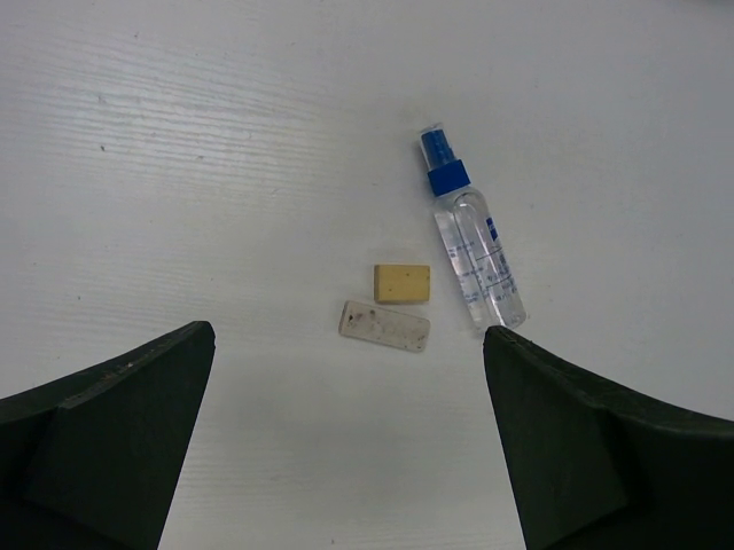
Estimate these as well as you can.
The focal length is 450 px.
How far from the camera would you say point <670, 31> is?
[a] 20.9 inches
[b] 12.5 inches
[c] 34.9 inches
[b]
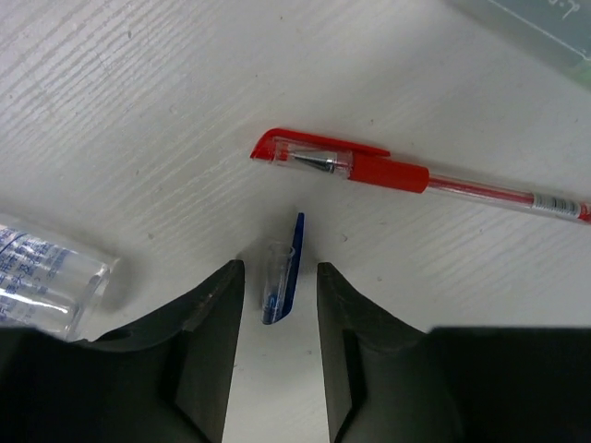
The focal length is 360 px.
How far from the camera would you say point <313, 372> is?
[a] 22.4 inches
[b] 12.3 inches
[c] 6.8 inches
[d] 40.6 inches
[c]
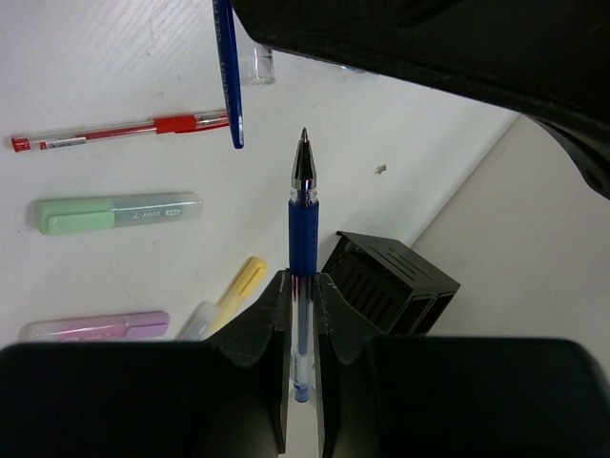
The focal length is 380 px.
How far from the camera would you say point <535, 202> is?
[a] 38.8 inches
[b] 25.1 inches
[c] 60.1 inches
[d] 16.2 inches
[b]
